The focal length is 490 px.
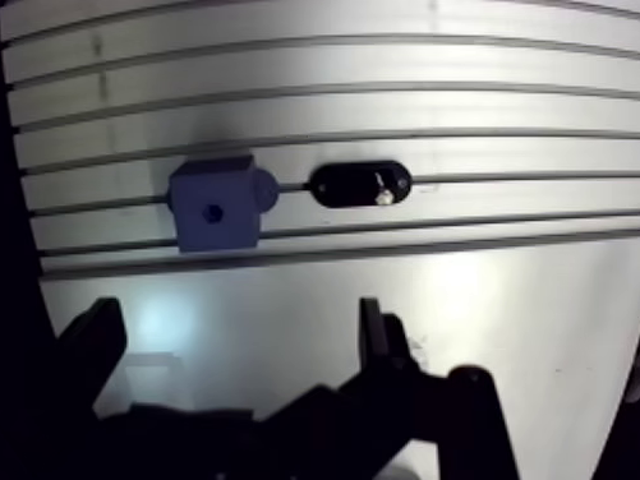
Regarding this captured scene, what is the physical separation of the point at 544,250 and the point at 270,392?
375 mm

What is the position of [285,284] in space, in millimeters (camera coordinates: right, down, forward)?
(-38, 48, 535)

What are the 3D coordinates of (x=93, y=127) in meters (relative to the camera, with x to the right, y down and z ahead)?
(-0.240, -0.121, 0.472)

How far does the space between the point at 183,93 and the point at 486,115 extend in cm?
31.6

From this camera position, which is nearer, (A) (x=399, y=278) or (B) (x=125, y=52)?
(B) (x=125, y=52)

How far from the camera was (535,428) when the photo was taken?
63.5cm

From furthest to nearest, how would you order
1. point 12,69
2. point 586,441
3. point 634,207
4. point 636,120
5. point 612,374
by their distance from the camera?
point 586,441, point 612,374, point 634,207, point 636,120, point 12,69

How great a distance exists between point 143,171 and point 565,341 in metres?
0.560

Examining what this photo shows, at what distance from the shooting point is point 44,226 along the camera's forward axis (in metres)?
0.506

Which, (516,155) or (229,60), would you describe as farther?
(516,155)

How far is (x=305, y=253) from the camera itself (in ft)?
1.759

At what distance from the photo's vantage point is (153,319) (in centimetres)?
54.0

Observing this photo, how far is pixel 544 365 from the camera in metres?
0.595

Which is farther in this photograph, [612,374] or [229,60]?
[612,374]

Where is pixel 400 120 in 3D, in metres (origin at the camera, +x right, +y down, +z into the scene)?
(0.082, -0.123, 0.489)

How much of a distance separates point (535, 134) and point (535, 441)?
45.4cm

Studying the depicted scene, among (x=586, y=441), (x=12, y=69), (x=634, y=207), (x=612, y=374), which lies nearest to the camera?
(x=12, y=69)

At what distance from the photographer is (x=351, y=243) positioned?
53.4 centimetres

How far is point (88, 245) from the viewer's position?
20.63 inches

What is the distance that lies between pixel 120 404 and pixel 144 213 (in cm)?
26.3

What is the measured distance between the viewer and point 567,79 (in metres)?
0.477

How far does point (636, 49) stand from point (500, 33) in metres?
0.190

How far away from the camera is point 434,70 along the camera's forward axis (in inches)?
18.60
